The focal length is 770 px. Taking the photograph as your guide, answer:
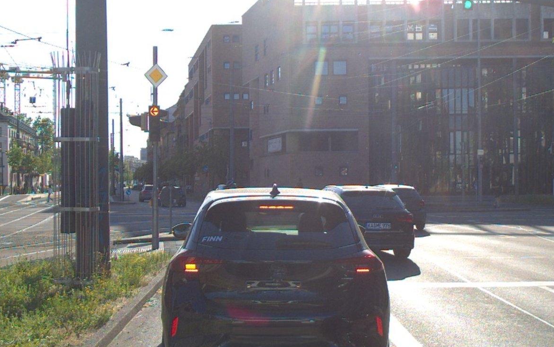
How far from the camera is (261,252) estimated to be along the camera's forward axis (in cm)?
532

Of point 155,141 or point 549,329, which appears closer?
point 549,329

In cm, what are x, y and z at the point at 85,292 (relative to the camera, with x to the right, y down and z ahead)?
(-239, 141, 958)

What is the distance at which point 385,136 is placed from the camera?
74231 millimetres

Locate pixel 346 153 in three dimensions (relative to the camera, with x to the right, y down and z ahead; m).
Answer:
(6.76, -1.86, 74.60)

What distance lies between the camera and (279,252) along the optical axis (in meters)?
5.29

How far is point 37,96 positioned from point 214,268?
3544 centimetres

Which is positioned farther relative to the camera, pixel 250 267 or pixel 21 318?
pixel 21 318

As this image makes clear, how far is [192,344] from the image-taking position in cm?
537

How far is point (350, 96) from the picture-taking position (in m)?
74.7

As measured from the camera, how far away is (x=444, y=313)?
897 cm

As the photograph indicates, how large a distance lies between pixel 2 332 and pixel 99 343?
101 cm

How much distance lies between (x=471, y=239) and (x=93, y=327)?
15.3 m

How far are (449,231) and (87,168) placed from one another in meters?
16.5

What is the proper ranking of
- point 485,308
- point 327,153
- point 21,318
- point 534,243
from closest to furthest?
point 21,318 < point 485,308 < point 534,243 < point 327,153

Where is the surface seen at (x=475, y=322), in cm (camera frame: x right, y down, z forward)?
(220, 157, 845)

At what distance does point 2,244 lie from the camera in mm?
22265

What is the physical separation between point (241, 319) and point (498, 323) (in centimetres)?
431

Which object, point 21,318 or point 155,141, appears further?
point 155,141

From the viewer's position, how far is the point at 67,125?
10406mm

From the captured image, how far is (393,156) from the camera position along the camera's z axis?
219 ft

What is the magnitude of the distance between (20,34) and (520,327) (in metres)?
16.3

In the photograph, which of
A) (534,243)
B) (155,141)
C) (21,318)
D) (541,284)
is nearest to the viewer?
(21,318)
